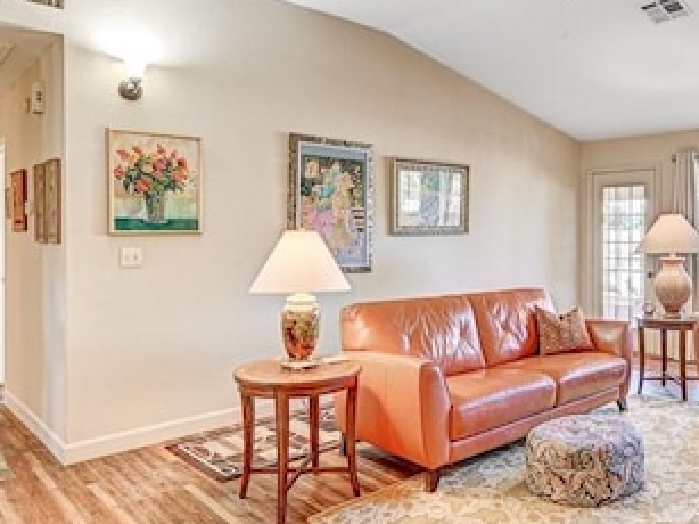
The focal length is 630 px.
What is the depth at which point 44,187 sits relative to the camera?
14.7 ft

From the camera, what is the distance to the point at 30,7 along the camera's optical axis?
3.93m

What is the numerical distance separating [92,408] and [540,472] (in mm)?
2688

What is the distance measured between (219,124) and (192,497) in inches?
94.2

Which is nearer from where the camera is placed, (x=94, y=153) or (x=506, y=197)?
(x=94, y=153)

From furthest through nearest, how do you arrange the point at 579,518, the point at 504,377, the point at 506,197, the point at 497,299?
the point at 506,197, the point at 497,299, the point at 504,377, the point at 579,518

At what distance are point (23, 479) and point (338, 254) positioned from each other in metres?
2.37

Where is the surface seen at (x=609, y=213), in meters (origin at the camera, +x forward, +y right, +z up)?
(6.77, 3.00, 0.56)

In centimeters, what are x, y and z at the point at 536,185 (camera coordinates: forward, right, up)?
(656, 206, 84)

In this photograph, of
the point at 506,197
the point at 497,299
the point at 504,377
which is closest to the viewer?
the point at 504,377

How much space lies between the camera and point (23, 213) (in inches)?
197

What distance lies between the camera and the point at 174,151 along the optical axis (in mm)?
4391

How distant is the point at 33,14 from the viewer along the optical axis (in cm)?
394

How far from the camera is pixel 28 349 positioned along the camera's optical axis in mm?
4971

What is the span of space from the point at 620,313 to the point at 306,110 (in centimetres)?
420

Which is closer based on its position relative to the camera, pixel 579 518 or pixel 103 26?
pixel 579 518

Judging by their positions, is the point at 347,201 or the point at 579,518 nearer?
the point at 579,518

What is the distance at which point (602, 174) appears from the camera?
6749 millimetres

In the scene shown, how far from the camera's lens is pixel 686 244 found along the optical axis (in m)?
4.83

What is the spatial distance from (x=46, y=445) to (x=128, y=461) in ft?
2.21

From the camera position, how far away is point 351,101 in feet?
17.0

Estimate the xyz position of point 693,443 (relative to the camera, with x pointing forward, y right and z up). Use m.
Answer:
(3.66, 2.17, -1.15)

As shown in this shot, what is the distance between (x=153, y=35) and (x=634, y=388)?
449cm
